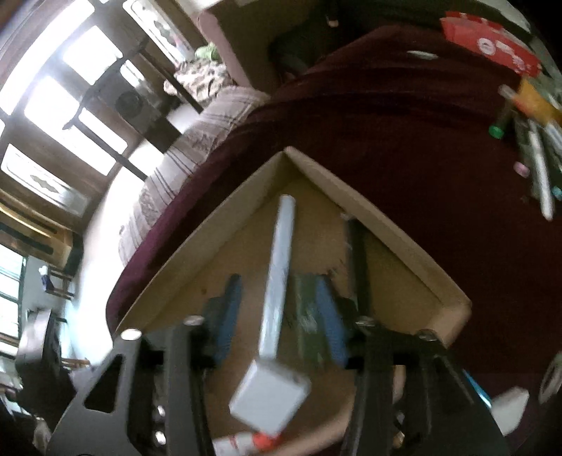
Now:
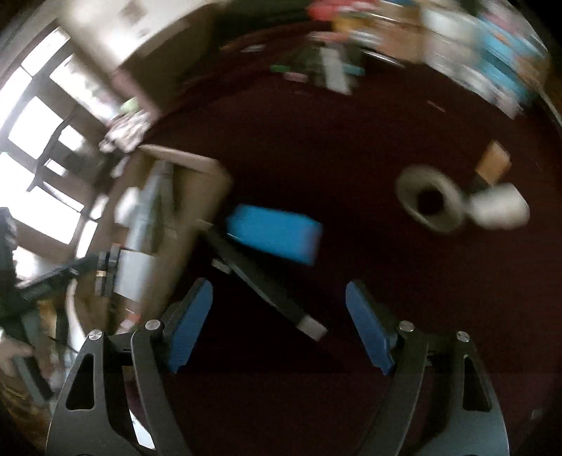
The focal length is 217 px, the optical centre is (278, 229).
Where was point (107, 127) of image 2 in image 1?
[176, 68]
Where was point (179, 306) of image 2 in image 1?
on the gripper
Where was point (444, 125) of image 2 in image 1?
out of view
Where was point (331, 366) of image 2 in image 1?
out of view
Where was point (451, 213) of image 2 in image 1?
out of view
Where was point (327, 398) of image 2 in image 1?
out of view
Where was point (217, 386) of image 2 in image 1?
out of view
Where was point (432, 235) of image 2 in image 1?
out of view
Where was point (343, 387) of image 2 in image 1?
out of view
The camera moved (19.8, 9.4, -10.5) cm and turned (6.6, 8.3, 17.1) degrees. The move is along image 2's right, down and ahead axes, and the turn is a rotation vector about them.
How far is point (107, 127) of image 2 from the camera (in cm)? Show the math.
Match in image 1: (176, 68)
Lens distortion: too large to triangulate
Depth ≈ 197.7 cm
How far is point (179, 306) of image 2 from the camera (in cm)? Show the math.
Match in image 1: it moves with the camera, so can't triangulate
Depth ≈ 8.6 cm
